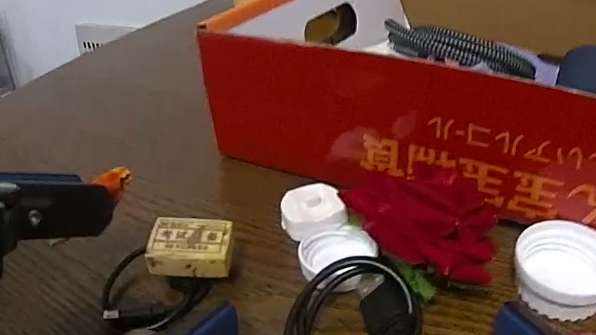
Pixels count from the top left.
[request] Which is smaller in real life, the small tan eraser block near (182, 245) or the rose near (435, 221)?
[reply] the small tan eraser block
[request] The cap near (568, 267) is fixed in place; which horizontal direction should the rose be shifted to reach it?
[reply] right
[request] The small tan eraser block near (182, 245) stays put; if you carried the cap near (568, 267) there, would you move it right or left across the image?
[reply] left
